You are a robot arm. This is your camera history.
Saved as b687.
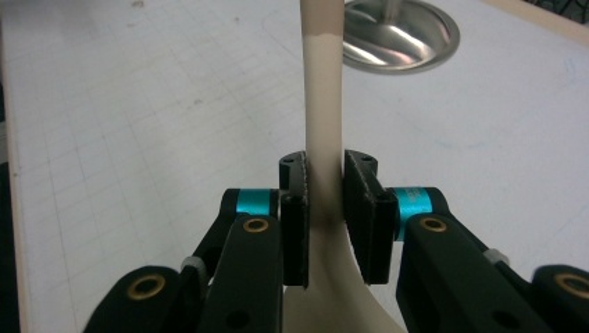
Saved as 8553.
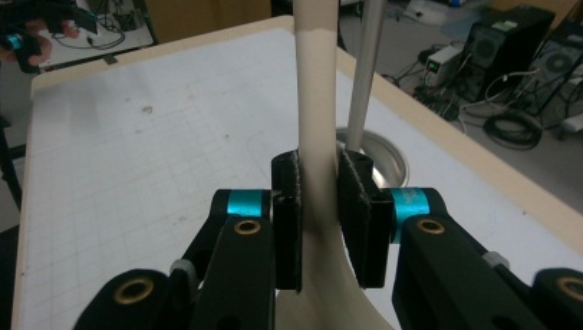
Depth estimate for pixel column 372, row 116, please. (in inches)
18.8 inches

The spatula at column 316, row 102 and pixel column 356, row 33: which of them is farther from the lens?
pixel column 356, row 33

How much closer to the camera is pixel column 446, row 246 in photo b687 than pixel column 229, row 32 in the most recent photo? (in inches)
26.8 inches

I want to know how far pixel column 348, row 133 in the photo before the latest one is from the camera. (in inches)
9.8 inches

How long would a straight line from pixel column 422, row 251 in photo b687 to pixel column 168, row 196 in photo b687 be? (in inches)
8.2 inches

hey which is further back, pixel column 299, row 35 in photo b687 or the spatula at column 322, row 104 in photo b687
pixel column 299, row 35 in photo b687

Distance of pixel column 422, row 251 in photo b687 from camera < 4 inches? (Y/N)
Y

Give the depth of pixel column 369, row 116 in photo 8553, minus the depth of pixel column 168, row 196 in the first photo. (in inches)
9.8 inches

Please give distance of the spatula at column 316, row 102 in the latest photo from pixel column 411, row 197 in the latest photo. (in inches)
1.5 inches

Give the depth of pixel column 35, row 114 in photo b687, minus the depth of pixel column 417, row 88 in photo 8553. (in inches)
-53.4 inches

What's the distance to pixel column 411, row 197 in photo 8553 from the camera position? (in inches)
3.1 inches

